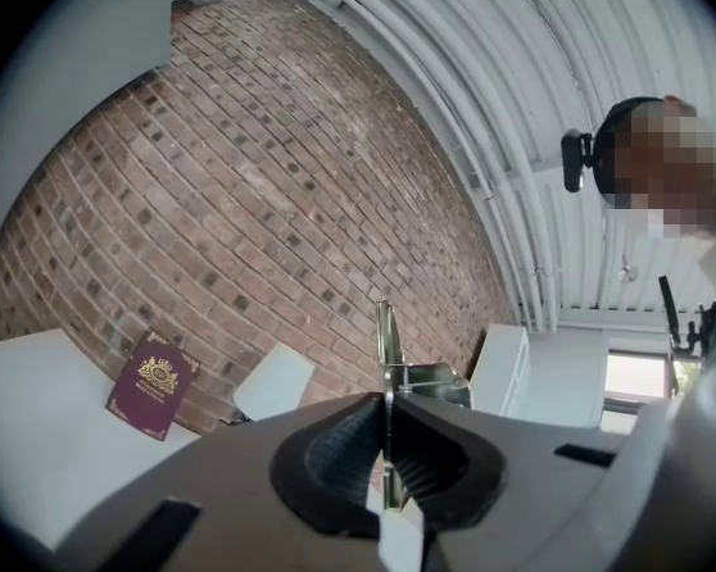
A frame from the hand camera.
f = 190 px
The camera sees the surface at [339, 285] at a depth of 663 millimetres.
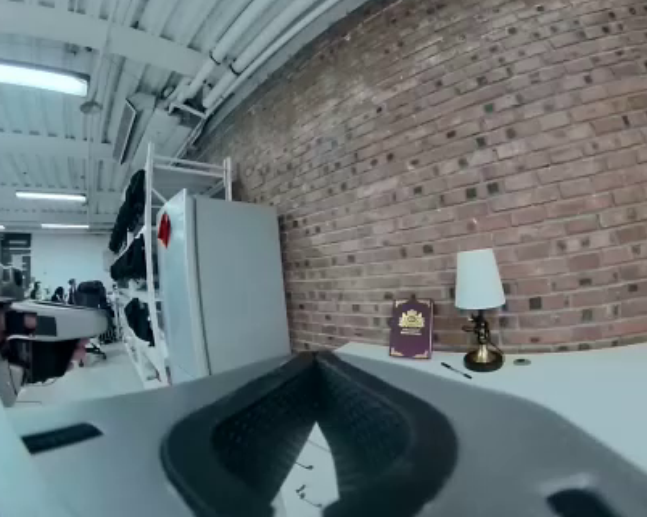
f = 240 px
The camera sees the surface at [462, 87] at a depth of 740 millimetres.
